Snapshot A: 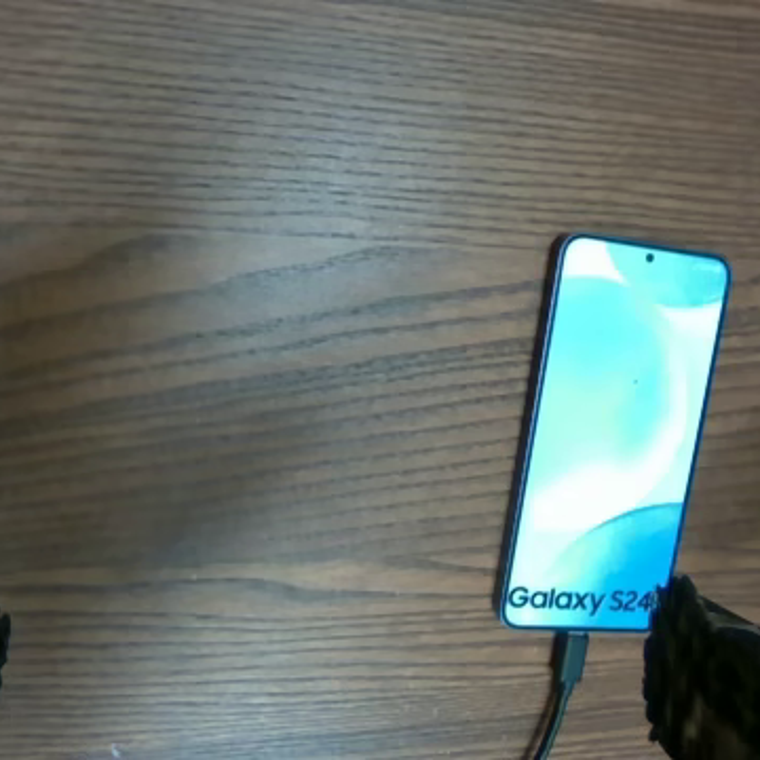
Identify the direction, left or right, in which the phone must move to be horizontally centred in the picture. left
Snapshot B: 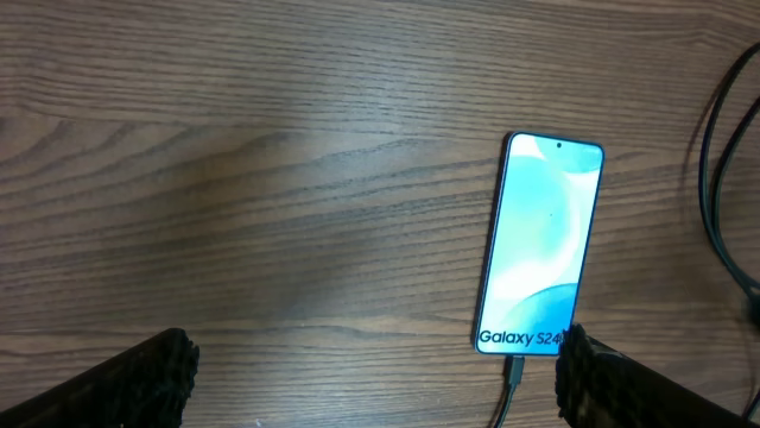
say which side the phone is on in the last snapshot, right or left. right
